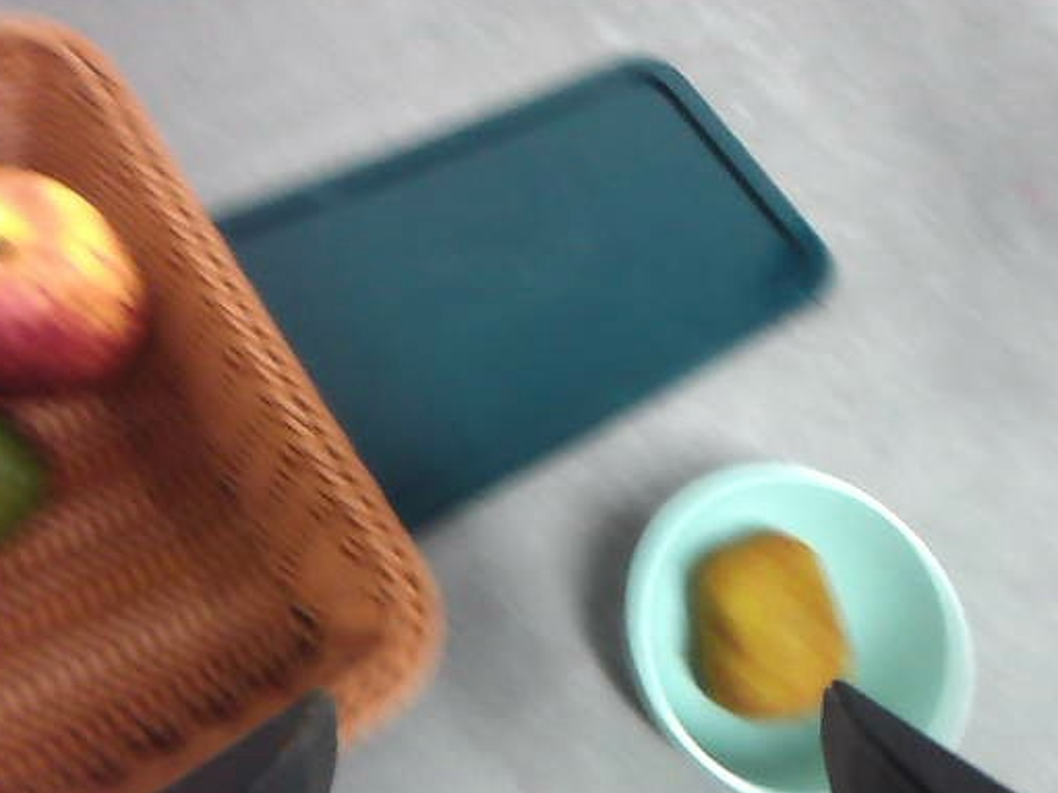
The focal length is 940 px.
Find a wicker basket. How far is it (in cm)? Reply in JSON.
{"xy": [216, 568], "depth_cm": 33.3}
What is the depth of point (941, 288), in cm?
46.9
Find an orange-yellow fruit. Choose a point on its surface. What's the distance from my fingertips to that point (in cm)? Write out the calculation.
Where the fingertips would meet: pixel (590, 713), depth ≈ 12.3 cm
Orange-yellow fruit: pixel (771, 647), depth ≈ 33.2 cm
Forward = object depth − fingertip depth = 33.2 − 12.3 = 20.9 cm
Right of the fingertips ≈ 6.5 cm
Down from the fingertips ≈ 2.7 cm
Straight-line distance = √(forward² + right² + down²) = √(20.9² + 6.5² + 2.7²) = 22.1 cm
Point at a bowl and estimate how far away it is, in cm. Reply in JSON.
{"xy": [895, 599], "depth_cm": 35.9}
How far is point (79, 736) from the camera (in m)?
0.302
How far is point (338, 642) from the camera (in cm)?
31.1
